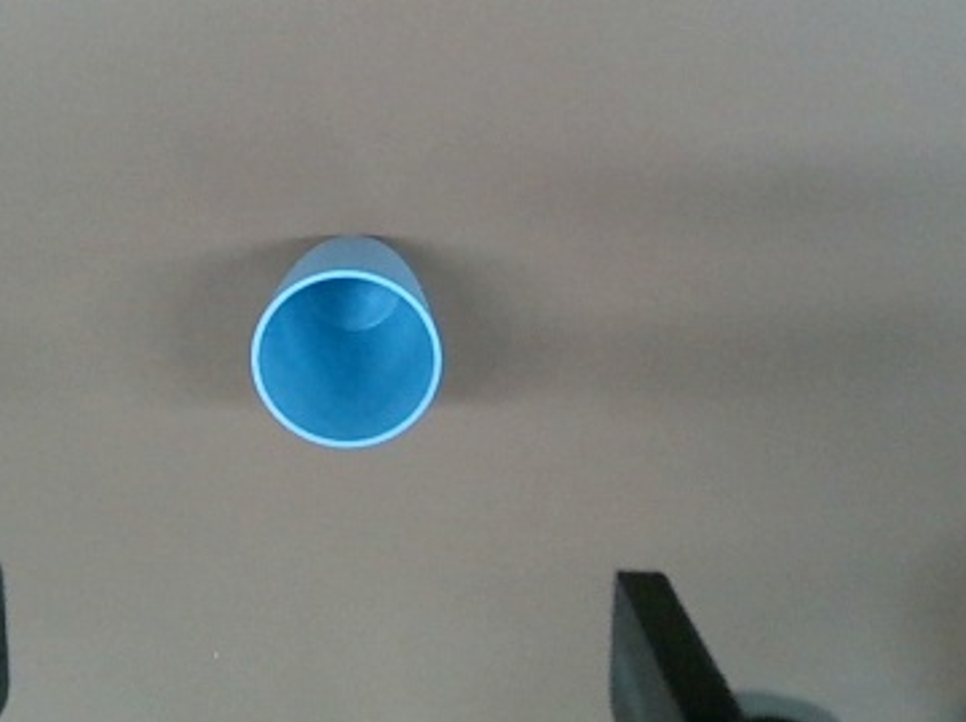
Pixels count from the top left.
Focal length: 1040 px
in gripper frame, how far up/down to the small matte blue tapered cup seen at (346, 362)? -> Down by 47 mm.
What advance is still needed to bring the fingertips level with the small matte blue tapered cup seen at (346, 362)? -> About 333 mm.
